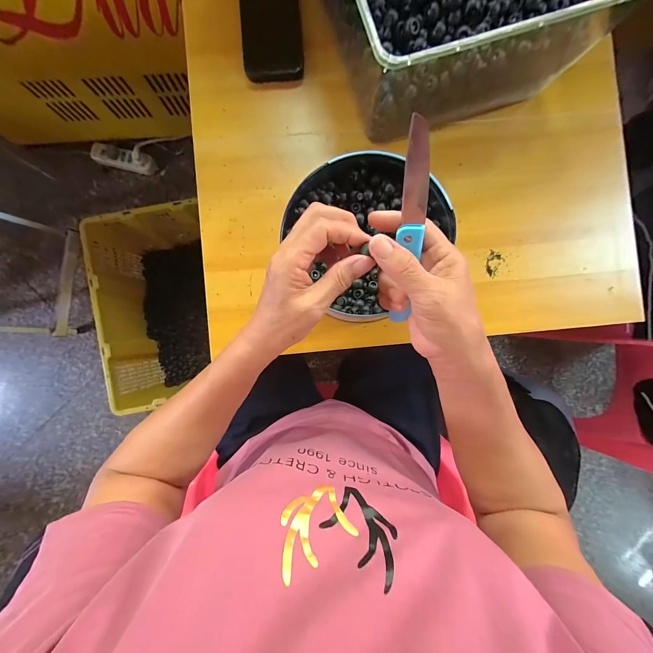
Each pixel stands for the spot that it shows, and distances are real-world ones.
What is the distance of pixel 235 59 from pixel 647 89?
0.966m

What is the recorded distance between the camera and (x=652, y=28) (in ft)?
2.100

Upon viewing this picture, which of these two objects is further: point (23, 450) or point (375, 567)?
point (23, 450)

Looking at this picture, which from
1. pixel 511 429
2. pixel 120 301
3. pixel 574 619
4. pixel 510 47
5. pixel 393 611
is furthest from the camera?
pixel 120 301

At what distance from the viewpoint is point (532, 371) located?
906 mm

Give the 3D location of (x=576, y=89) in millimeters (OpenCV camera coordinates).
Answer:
(361, -343, 406)

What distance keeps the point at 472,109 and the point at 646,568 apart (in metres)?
1.444

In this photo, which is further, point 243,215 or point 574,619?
point 243,215

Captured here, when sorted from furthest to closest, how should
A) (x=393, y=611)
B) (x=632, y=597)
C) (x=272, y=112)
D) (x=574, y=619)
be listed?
(x=632, y=597) → (x=272, y=112) → (x=574, y=619) → (x=393, y=611)

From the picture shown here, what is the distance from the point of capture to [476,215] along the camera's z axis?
1.295ft

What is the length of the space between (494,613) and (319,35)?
0.607 metres

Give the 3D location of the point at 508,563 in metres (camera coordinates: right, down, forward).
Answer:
(0.121, 0.158, 0.187)

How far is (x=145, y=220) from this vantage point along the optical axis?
2.297ft

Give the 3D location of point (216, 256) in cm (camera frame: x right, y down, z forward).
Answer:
(-14.9, -9.5, 38.0)

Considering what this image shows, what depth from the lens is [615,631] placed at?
177mm

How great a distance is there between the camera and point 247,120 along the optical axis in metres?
0.388

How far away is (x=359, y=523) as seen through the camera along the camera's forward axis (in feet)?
0.676

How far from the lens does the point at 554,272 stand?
385 millimetres

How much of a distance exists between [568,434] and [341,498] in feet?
1.973

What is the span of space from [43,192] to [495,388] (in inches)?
52.67

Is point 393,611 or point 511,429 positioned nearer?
point 393,611

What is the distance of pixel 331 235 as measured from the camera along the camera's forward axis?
0.716ft

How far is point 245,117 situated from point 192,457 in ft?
1.433
